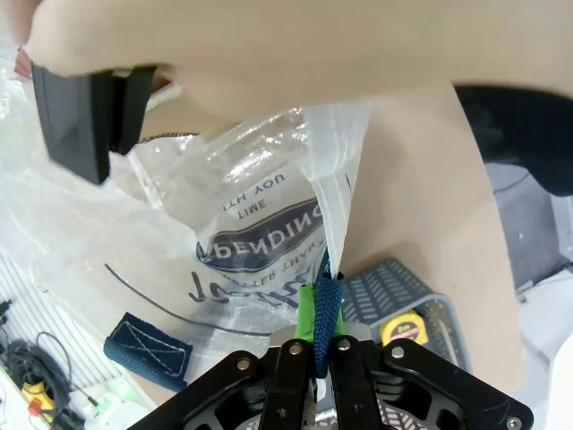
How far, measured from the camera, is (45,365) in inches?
19.55

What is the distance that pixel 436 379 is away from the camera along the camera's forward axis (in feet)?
0.251

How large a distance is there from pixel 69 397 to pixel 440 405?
71.4cm

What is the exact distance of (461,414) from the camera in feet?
0.209

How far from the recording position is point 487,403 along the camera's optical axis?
0.063 m

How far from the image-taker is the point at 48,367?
49.8 centimetres

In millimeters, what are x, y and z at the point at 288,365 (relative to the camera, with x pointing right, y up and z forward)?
(3, -41, 88)

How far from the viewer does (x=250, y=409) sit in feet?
0.298

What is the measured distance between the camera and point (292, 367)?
8.7cm

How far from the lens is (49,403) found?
50.0 cm

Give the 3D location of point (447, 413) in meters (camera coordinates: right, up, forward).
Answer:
(0.046, -0.052, 0.071)

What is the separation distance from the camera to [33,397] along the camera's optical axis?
50.2cm

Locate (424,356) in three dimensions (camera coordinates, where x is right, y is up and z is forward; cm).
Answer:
(4.4, -4.0, 8.7)
